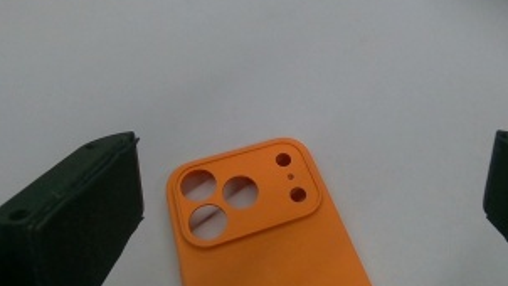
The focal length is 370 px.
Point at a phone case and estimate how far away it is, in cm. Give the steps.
Position in the image: (271, 256)
Endpoints: (179, 258), (346, 228)
Span in the image = √((346 - 179)² + (258 - 228)²) = 170 px
Physical span ≈ 7.5 cm
Distance = focal length · physical span / span in the image = 370 · 7.5 / 170 = 16.3 cm
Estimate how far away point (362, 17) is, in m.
0.274
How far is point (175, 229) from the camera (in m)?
0.164
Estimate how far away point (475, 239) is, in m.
0.179
